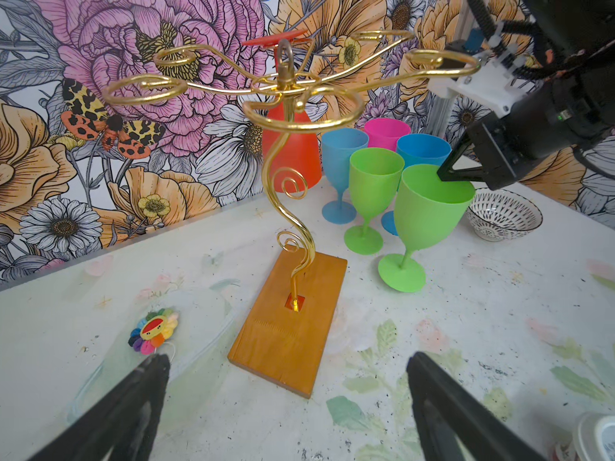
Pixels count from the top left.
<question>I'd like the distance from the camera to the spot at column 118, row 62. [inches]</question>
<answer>Approximately 15.4 in.</answer>
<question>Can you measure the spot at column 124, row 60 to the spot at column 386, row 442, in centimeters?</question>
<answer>Approximately 62.7 cm.</answer>
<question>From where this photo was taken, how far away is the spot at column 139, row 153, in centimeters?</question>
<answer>Approximately 47.9 cm.</answer>
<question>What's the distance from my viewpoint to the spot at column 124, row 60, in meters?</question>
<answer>Approximately 0.393 m.</answer>
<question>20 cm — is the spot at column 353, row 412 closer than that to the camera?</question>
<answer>No.</answer>
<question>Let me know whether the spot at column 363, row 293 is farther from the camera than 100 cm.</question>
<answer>No.</answer>
